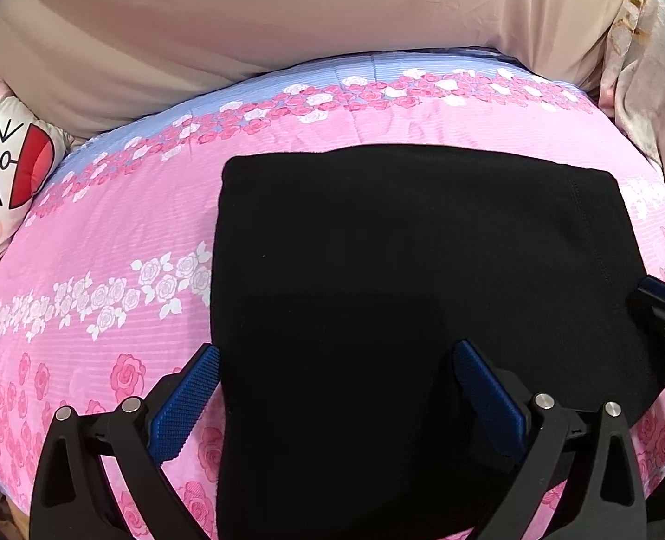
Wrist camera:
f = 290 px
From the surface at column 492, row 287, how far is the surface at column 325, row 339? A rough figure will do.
Roughly 8 cm
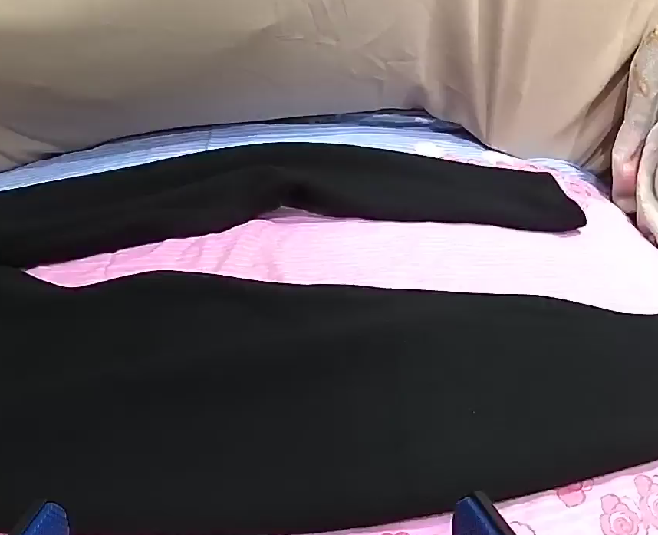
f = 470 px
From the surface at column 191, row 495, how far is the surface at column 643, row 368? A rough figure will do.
Roughly 27 cm
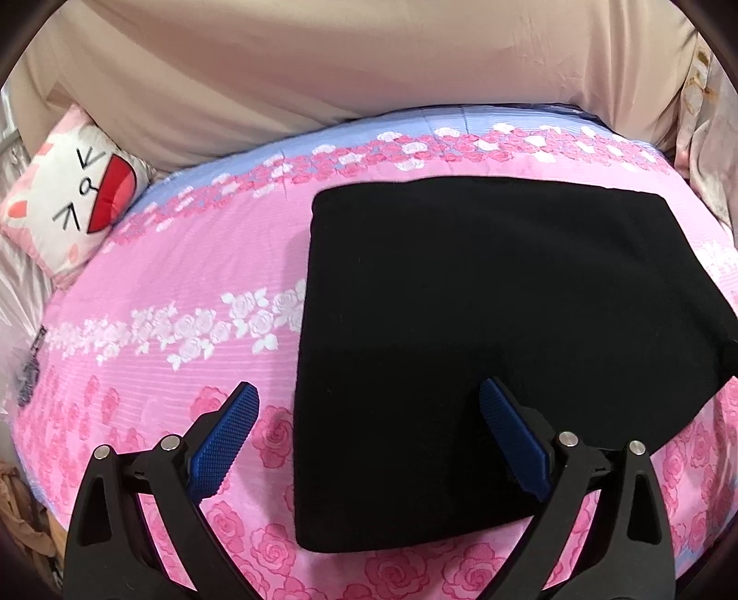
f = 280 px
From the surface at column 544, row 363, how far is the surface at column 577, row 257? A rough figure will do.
Roughly 7 cm
